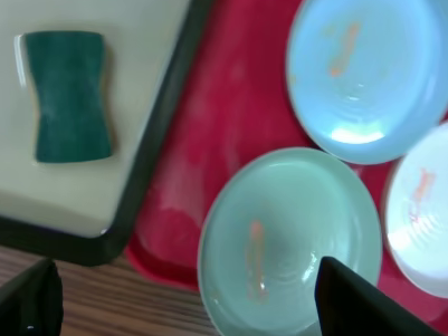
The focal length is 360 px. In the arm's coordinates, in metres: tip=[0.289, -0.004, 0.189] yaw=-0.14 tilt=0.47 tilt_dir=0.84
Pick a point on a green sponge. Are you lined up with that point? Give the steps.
Green sponge: pixel (66, 53)
Where the gripper would land: (118, 174)
Offset right in the picture ≈ -0.038 m
Offset up in the picture ≈ 0.088 m
Picture right, in the arm's axes = (cos(yaw), sin(yaw)) = (cos(-0.14), sin(-0.14)) = (0.990, -0.140)
Picture up, in the arm's axes = (-sin(yaw), cos(yaw)) = (0.140, 0.990)
Move = offset right · picture right + offset up · picture up = -0.038 · (0.990, -0.140) + 0.088 · (0.140, 0.990) = (-0.025, 0.092) m
Target = tip + move = (0.289, -0.004) + (-0.025, 0.092) = (0.264, 0.088) m
Distance to move = √((-0.025)² + 0.092²) = 0.095 m
Lined up (within 0.02 m)? 0.095 ≥ 0.02, so no
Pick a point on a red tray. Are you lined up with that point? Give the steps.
Red tray: pixel (235, 124)
Where the gripper would land: (118, 174)
Offset right in the picture ≈ 0.099 m
Offset up in the picture ≈ 0.041 m
Picture right, in the arm's axes = (cos(yaw), sin(yaw)) = (cos(-0.14), sin(-0.14)) = (0.990, -0.140)
Picture up, in the arm's axes = (-sin(yaw), cos(yaw)) = (0.140, 0.990)
Move = offset right · picture right + offset up · picture up = 0.099 · (0.990, -0.140) + 0.041 · (0.140, 0.990) = (0.104, 0.027) m
Target = tip + move = (0.289, -0.004) + (0.104, 0.027) = (0.393, 0.023) m
Distance to move = √(0.104² + 0.027²) = 0.107 m
Lined up (within 0.02 m)? 0.107 ≥ 0.02, so no
